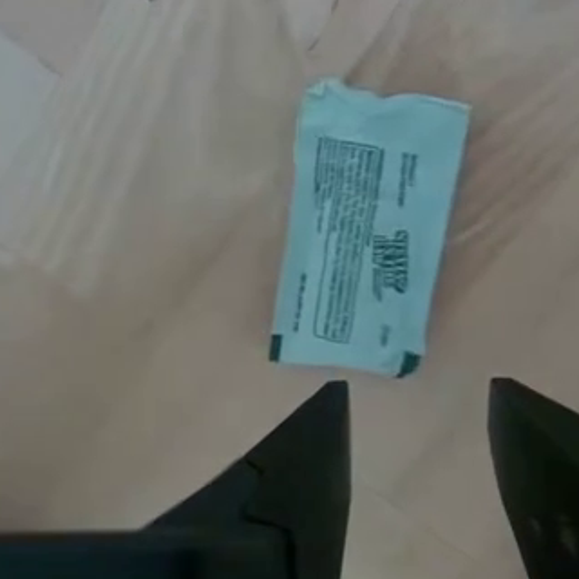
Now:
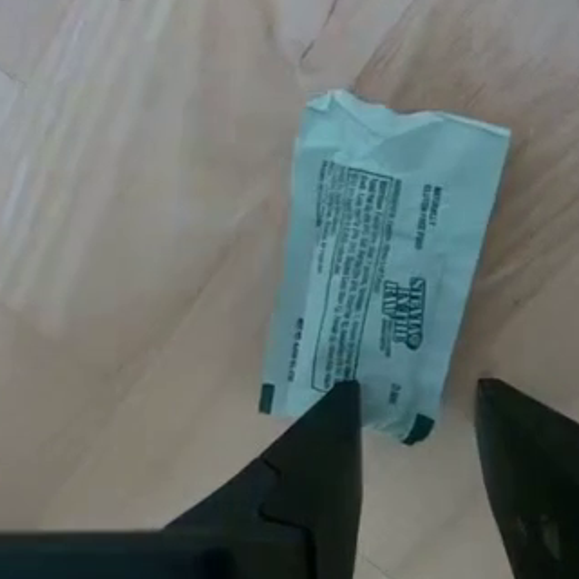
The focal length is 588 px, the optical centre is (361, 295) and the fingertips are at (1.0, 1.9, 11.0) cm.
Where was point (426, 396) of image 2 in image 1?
[412, 335]
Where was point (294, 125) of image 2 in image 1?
[296, 107]
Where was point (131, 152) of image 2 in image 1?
[157, 131]
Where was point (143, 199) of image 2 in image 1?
[168, 171]
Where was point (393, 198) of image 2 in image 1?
[378, 164]
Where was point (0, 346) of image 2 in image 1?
[34, 308]
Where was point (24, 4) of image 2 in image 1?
[63, 5]
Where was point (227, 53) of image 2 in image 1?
[242, 46]
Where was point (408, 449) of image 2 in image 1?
[398, 382]
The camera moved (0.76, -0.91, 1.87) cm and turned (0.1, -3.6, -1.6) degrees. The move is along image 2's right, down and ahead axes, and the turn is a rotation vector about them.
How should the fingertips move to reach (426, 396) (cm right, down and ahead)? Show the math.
Match in image 1: (412, 335)
Lens distortion: small
Without the rotation = (412, 335) rotated by (-0.1, 3.6, 1.6) degrees = (448, 338)
Parallax in y = 338 - 396 = -58 px
Pixels from centre = 338 - 295 = 43 px
Depth = (focal length * move down - pixels from centre * move ahead) / parallax = (588 * (-0.91) - 43 * 1.87) / (-58) = (-535.08 - 80.41) / (-58) = -615.49 / (-58) = 10.6 cm
Right of the camera = (x - centre x) * depth / focal length = (426 - 361) * 10.6 / 588 = 1.2 cm
Down from the camera = (y - centre y) * depth / focal length = (396 - 295) * 10.6 / 588 = 1.8 cm
From the fingertips = (right, down, depth) - fingertips = (1.2, 1.8, 10.6) - (1.0, 1.9, 11.0) = (0.2, -0.1, -0.4) cm
If I closed now, would that point be between the fingertips? yes
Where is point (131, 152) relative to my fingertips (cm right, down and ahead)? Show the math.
Match in image 1: (157, 131)
Lens distortion: small
Without the rotation = (157, 131) rotated by (-0.1, 3.6, 1.6) degrees = (202, 130)
Parallax in x = 202 - 131 = 71 px
Pixels from centre = 202 - 361 = -159 px
Depth = (focal length * move right - pixels from centre * move ahead) / parallax = (588 * 0.76 - (-159) * 1.87) / 71 = (446.88 - (-297.33)) / 71 = 744.21 / 71 = 10.5 cm
Right of the camera = (x - centre x) * depth / focal length = (131 - 361) * 10.5 / 588 = -4.1 cm
Down from the camera = (y - centre y) * depth / focal length = (152 - 295) * 10.5 / 588 = -2.6 cm
From the fingertips = (right, down, depth) - fingertips = (-4.1, -2.6, 10.5) - (1.0, 1.9, 11.0) = (-5.1, -4.5, -0.5) cm
If I closed now, would that point be between the fingertips? no
